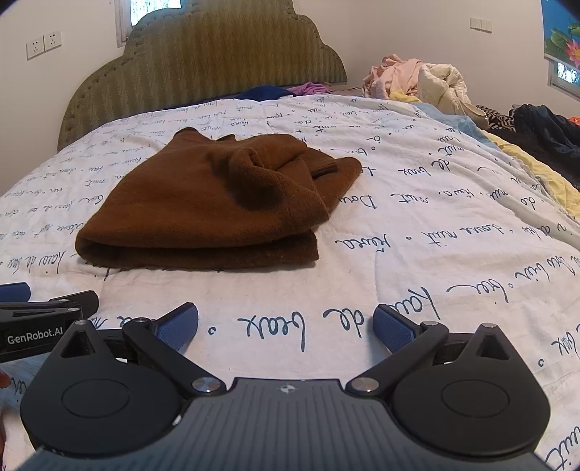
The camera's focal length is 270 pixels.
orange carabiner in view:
no
3D distance between the brown garment at pixel column 217, row 203 and the point at column 265, row 175:
48 millimeters
the point at column 231, row 266 camera depth:
183 millimeters
